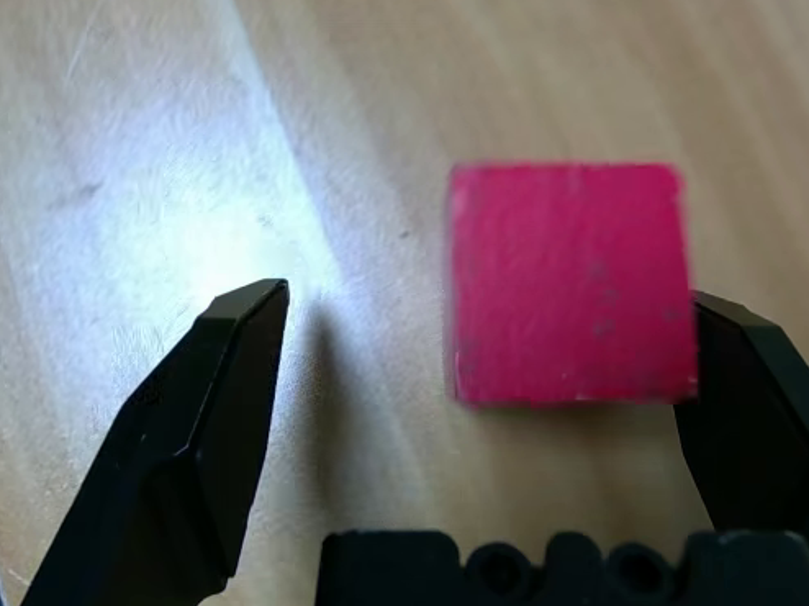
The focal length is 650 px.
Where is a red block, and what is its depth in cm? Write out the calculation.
Location: (573, 310)
Endpoints: (453, 285), (689, 282)
Span in the image = √((689 − 453)² + (285 − 282)²) = 236 px
True span ≈ 4.0 cm
Distance = focal length × true span / span in the image = 650 × 4.0 / 236 = 11.0 cm
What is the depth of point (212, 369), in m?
0.090
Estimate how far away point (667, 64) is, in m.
0.146
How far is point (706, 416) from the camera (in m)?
0.107
